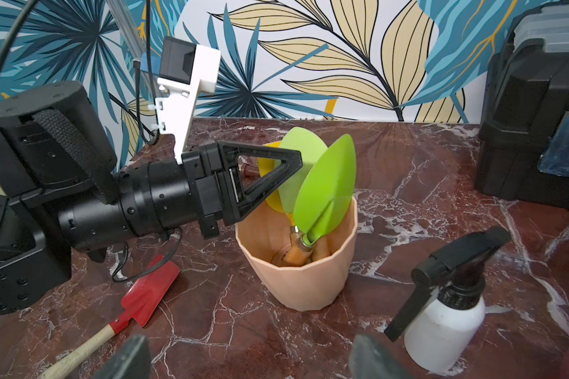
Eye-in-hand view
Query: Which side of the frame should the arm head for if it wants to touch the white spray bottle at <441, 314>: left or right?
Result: right
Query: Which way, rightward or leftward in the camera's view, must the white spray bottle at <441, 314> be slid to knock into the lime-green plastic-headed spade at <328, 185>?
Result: leftward
